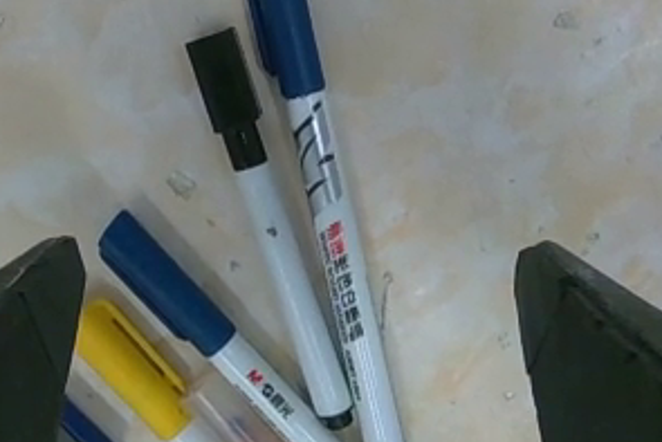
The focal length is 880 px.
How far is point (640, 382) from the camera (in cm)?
9.5
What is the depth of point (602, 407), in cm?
10.7
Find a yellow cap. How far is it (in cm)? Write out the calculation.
Location: (113, 344)
Edge pixels: (113, 387), (153, 348)
Apparent size = √((153 − 113)² + (387 − 348)²) = 56 px
True size ≈ 1.4 cm
Distance = focal length × true size / apparent size = 880 × 1.4 / 56 = 22.0 cm
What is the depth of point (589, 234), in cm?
22.2
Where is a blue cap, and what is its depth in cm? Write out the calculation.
Location: (146, 270)
Edge pixels: (108, 227), (221, 349)
Apparent size = √((221 − 108)² + (349 − 227)²) = 166 px
True size ≈ 4.1 cm
Distance = focal length × true size / apparent size = 880 × 4.1 / 166 = 21.7 cm
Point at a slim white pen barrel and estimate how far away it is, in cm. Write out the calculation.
Location: (256, 185)
Edge pixels: (253, 169), (337, 415)
Apparent size = √((337 − 253)² + (415 − 169)²) = 260 px
True size ≈ 6.6 cm
Distance = focal length × true size / apparent size = 880 × 6.6 / 260 = 22.3 cm
